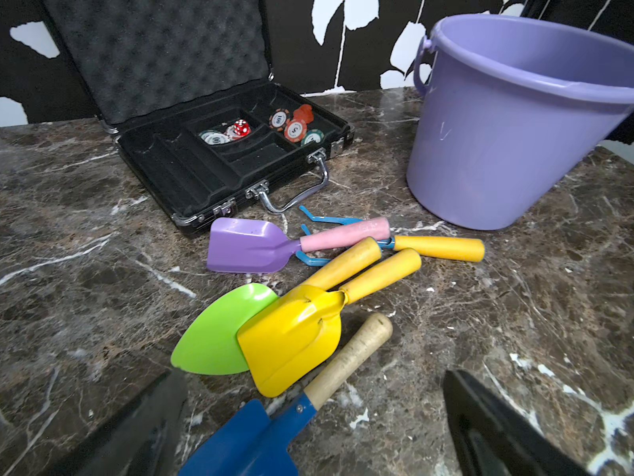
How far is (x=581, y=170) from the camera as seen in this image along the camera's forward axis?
1.486 feet

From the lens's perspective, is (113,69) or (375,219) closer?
(375,219)

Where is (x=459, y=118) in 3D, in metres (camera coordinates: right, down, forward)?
(0.146, -0.115, 0.272)

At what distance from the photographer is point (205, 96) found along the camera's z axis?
1.423 ft

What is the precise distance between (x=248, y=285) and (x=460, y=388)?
0.21 meters

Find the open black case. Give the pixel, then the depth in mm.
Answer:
[187, 173], 356 mm

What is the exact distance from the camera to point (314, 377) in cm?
21.9

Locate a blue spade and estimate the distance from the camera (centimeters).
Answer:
(252, 444), 19.6 centimeters

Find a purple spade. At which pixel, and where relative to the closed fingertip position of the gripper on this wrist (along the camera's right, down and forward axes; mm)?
(244,248), offset (-79, -38, 198)

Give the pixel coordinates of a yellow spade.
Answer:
[293, 333]

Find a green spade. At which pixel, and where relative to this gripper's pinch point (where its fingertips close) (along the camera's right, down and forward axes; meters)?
[215, 330], offset (-0.088, 0.028, 0.139)

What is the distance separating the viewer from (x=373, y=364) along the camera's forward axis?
0.792 ft

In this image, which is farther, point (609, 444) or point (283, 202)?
point (283, 202)

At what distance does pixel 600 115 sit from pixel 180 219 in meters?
0.39

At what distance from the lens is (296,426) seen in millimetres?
199

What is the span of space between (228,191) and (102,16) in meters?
0.25

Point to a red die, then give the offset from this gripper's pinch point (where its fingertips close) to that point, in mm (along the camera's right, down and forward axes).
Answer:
[242, 128], offset (-116, -209, 317)

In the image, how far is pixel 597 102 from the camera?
0.667 feet

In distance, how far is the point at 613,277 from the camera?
319 mm

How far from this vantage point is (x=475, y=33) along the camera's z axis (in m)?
0.33

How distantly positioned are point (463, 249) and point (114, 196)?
435 millimetres

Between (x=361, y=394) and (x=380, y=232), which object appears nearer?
(x=361, y=394)

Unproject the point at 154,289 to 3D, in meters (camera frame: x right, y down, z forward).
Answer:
(-0.165, 0.049, 0.268)
